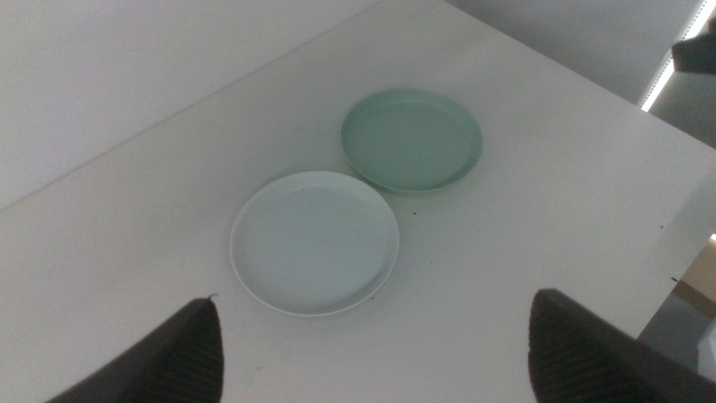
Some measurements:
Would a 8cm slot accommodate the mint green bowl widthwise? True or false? false
